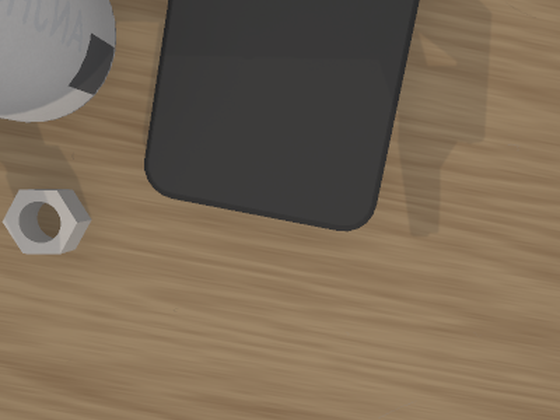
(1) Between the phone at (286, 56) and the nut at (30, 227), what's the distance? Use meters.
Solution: 0.095 m.
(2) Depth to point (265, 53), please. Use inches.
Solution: 6.0 in.
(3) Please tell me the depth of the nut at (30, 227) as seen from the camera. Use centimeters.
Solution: 16.4 cm.
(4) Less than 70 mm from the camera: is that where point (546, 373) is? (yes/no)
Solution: No.
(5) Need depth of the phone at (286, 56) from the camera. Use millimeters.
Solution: 152 mm.
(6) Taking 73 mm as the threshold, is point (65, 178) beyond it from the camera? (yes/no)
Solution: Yes.
